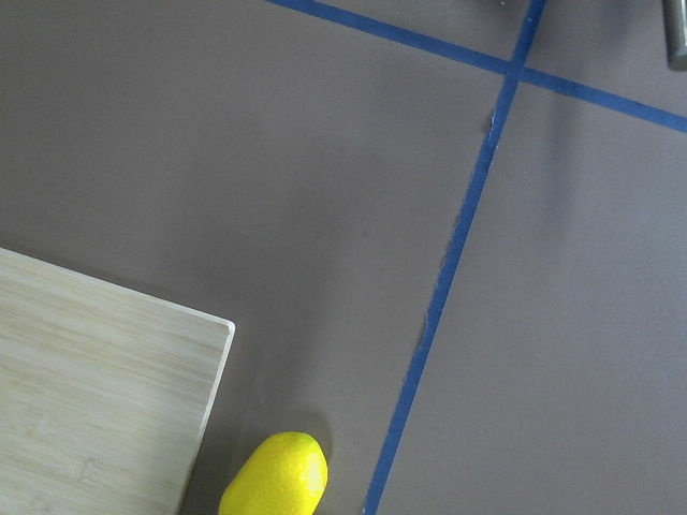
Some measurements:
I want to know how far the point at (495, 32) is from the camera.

346 millimeters

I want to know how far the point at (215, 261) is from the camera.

351 millimeters

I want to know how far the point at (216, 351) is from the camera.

344 millimeters

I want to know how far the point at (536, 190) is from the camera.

347 millimeters

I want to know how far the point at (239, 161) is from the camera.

350 millimeters

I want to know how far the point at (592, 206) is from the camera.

346 millimeters

